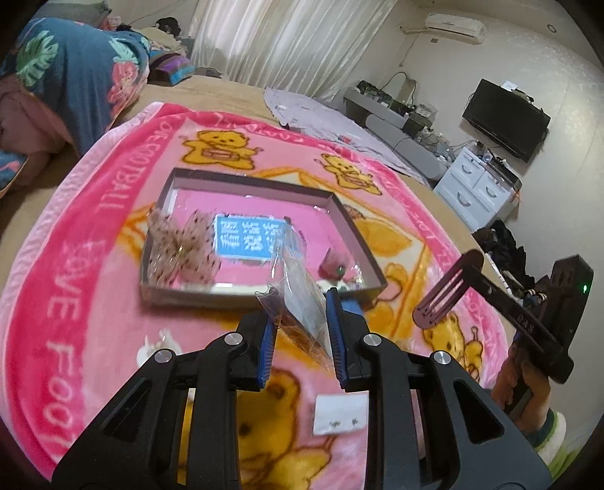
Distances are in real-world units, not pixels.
The distance of the spot at 400,155 from the spot at 418,148 is about 8 inches.
From where the picture was taken, the spot at 174,67 is about 32 inches away.
A string stretched from the spot at 340,212 to the spot at 239,219 would measure 7 inches.
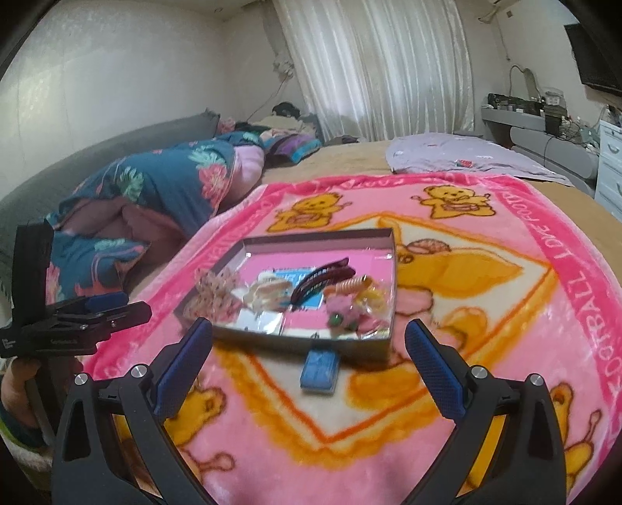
The distance of the spot at 185,430 from the spot at 284,432 is about 4 inches.
From where the picture was taken, the spot at 284,432 is about 7 inches away.
A string stretched from the spot at 214,100 to the spot at 248,151 would measure 67 inches.
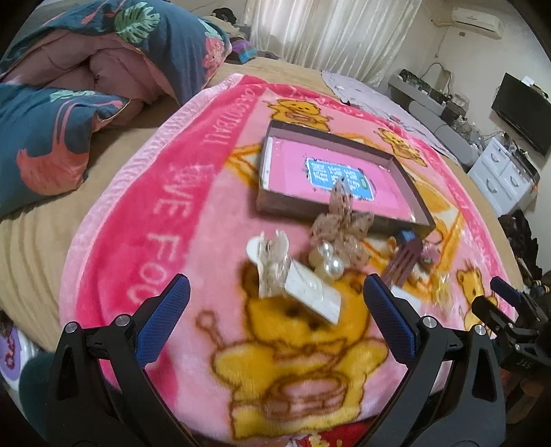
The distance of the spot at 375,379 from the spot at 215,106 is about 24 inches.
From where the picture was taken, the spot at 215,106 is about 18 inches away.
A string stretched from the spot at 332,272 to the spot at 231,88 would measure 23 inches.
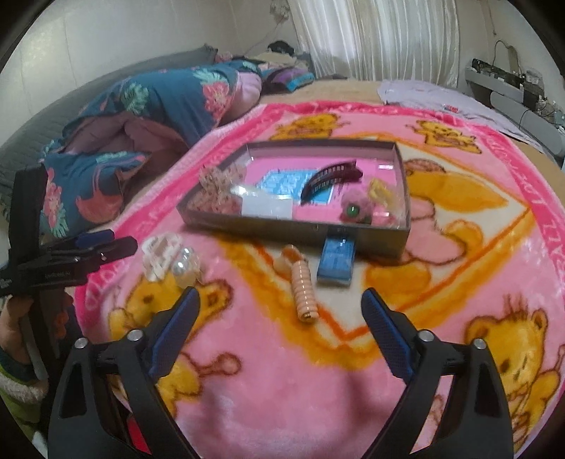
The distance of the spot at 327,190 from the spot at 143,334 is about 11 inches.
From where the picture was taken, the spot at 327,190 is about 12 inches away.
A string stretched from the spot at 388,284 to the spot at 350,178 would measure 7 inches.
